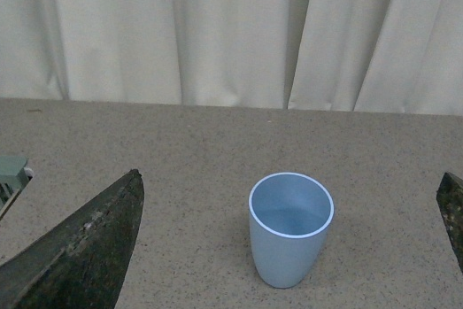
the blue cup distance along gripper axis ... 13 cm.
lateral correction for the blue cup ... Right.
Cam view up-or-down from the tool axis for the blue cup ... Down.
